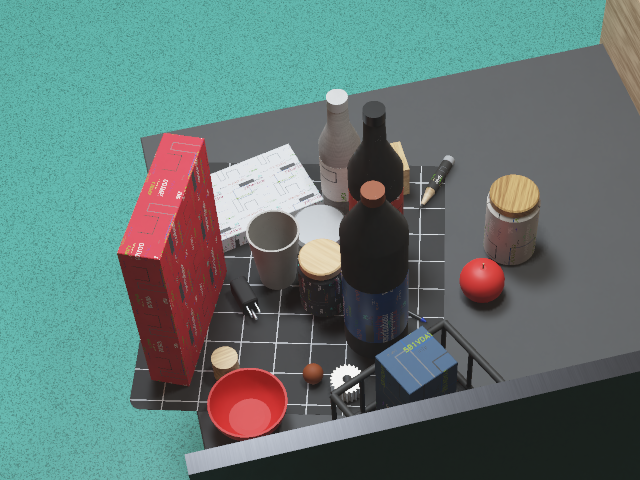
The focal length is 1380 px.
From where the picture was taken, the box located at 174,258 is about 171 centimeters away.
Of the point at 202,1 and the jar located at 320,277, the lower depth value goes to the jar located at 320,277.
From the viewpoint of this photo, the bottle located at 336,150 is 192 centimeters away.
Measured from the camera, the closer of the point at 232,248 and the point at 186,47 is the point at 232,248.
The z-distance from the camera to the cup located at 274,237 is 196 centimeters.
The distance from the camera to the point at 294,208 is 202 centimeters.
